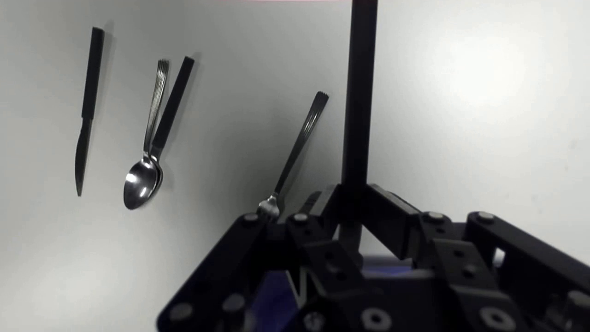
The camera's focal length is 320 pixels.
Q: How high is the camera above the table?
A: 33.7 cm
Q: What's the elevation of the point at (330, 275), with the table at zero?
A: 25.4 cm
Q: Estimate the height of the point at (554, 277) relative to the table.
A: 23.2 cm
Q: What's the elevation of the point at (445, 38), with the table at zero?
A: 0.0 cm
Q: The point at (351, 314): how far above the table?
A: 26.9 cm
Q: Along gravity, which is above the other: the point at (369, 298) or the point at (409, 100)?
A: the point at (369, 298)
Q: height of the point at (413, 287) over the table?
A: 24.8 cm
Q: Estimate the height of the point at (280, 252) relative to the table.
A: 22.3 cm
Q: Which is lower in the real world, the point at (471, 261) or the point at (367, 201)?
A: the point at (367, 201)
